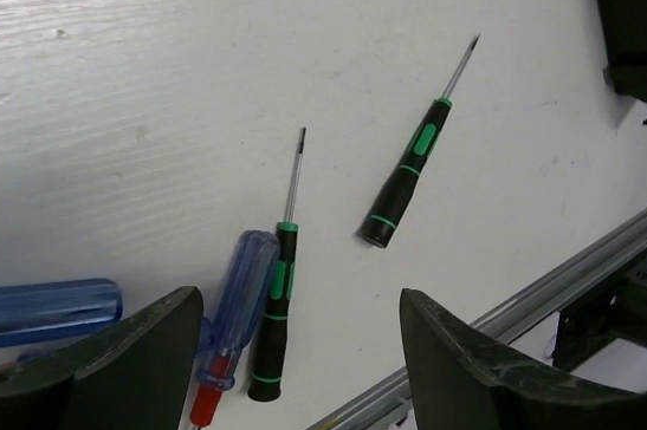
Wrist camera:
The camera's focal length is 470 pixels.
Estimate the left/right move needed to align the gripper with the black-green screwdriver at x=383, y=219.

4.4cm right.

